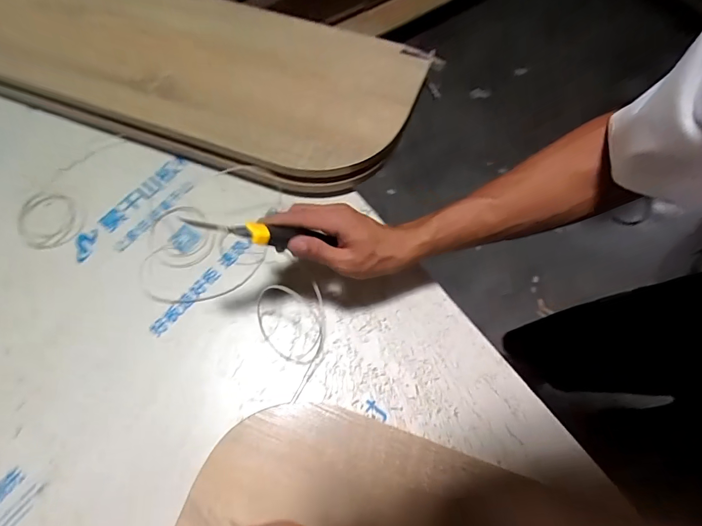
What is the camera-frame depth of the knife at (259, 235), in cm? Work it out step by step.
Edge pixels: (182, 220), (338, 241)
Physical size across the line of sight ≈ 15.2 cm
Size in the image = √((338 - 182)² + (241 - 220)²) = 157 px
Focal length ≈ 390 px
Depth = focal length × physical size / size in the image = 390 × 15.2 / 157 = 37.8 cm
